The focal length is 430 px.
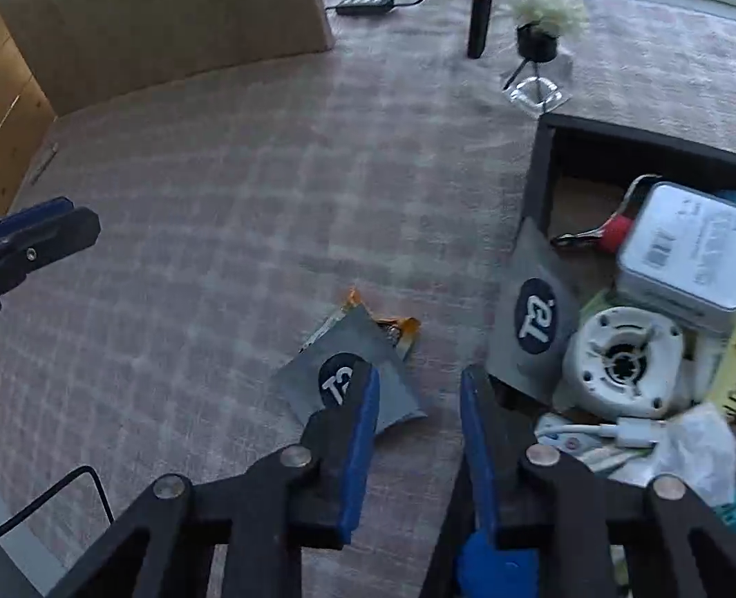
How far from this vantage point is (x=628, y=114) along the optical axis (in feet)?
0.820

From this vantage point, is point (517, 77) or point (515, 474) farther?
point (517, 77)

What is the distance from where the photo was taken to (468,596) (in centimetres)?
15.7

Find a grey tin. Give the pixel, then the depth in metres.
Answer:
(687,254), 0.156 metres

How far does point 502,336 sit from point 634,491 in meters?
0.123

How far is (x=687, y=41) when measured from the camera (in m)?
0.252

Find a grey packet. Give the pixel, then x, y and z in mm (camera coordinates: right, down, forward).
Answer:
[531, 319], at (77, 10, 192)

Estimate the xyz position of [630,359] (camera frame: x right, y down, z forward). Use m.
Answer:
(0.118, 0.030, 0.166)

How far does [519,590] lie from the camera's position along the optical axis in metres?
0.148

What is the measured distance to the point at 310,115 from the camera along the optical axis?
335 millimetres

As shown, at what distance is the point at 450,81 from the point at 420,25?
91 millimetres

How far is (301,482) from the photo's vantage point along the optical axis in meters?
0.076

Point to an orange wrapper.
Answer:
(399, 330)

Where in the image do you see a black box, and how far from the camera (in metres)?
(555,164), 0.228 metres

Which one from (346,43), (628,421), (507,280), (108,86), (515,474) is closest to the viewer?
(515,474)

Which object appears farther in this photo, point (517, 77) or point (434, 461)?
point (517, 77)

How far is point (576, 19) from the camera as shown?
198mm

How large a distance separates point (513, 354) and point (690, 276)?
0.092 meters

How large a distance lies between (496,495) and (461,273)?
19.2cm

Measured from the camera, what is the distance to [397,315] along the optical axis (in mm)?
256

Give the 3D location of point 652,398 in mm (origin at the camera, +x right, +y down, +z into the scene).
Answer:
(122, 47, 152)
